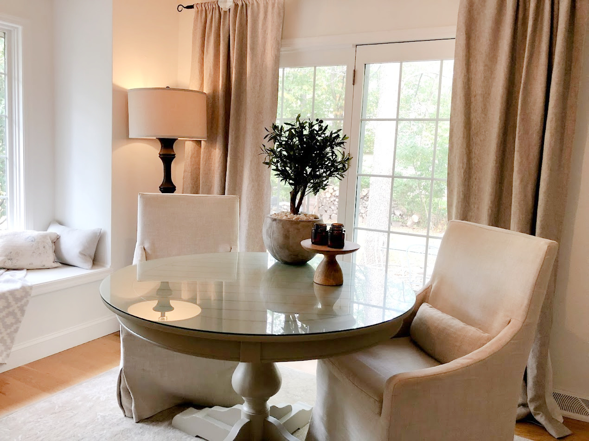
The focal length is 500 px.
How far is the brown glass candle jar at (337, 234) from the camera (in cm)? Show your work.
Edge pixels: (337, 223), (335, 248)
Physical span ≈ 8.7 cm
Apparent span = √((337 − 335)² + (248 − 223)²) = 25 px
Depth = focal length × physical span ÷ apparent span = 500 × 8.7 ÷ 25 = 174.0 cm
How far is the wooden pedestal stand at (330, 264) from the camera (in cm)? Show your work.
Edge pixels: (301, 246), (360, 246)
Physical span ≈ 20.9 cm
Apparent span = 360 − 301 = 59 px
Depth = focal length × physical span ÷ apparent span = 500 × 20.9 ÷ 59 = 177.1 cm
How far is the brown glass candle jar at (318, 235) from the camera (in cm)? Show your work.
Edge pixels: (319, 223), (319, 245)
Physical span ≈ 7.7 cm
Apparent span = 245 − 223 = 22 px
Depth = focal length × physical span ÷ apparent span = 500 × 7.7 ÷ 22 = 175.0 cm
